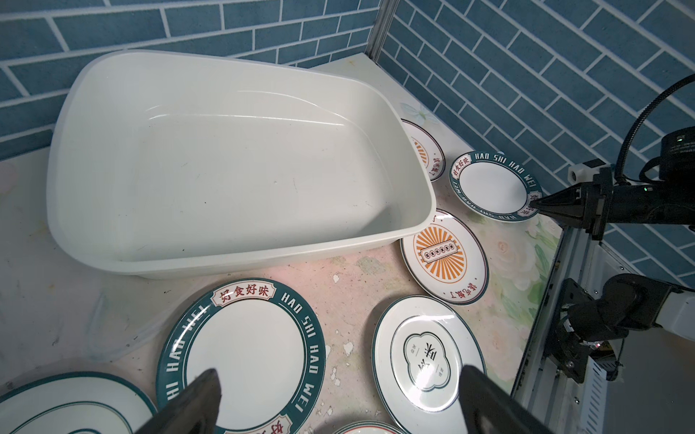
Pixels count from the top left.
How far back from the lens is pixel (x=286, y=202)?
~40.0 cm
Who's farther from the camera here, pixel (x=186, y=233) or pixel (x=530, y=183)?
pixel (x=530, y=183)
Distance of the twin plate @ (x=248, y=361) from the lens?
~29.1 cm
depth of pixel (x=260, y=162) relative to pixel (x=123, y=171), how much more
~8.8 cm
